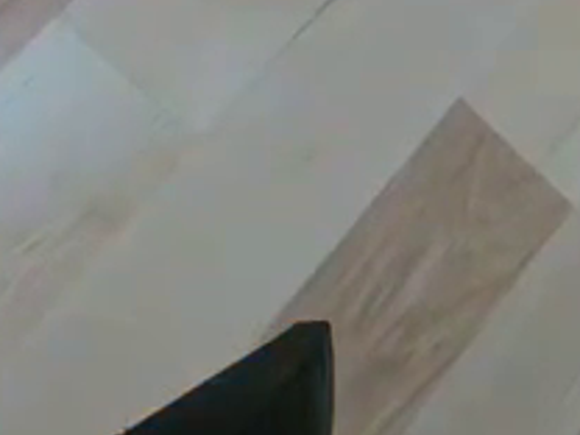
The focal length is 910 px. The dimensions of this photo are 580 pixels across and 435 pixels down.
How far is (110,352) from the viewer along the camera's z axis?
0.751 ft

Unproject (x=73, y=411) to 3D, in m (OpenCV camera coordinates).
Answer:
(-0.050, 0.046, 0.227)

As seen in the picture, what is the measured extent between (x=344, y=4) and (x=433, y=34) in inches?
1.02

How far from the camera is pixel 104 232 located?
0.750 feet

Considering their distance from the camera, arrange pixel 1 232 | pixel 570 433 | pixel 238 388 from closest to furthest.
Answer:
pixel 238 388, pixel 1 232, pixel 570 433

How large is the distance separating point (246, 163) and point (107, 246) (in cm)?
3.9

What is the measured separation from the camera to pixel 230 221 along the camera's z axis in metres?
0.23

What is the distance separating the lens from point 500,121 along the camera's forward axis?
0.25m

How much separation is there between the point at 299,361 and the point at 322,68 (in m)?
0.15

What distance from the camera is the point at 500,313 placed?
0.25 metres

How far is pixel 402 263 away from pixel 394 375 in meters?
0.03

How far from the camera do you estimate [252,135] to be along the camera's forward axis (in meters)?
0.23

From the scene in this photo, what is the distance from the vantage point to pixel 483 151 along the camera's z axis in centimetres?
24.7

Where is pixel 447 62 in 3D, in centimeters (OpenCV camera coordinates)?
(4.4, -4.3, 24.5)

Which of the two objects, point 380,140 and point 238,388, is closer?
point 238,388

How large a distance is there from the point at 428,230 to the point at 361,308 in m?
0.03

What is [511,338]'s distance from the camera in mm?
248

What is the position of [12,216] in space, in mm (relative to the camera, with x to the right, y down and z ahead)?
(-63, 0, 225)

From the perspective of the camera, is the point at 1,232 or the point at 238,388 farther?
the point at 1,232

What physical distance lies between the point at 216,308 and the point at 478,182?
0.256ft

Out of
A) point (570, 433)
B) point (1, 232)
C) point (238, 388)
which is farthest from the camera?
point (570, 433)

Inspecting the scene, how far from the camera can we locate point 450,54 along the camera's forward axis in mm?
245
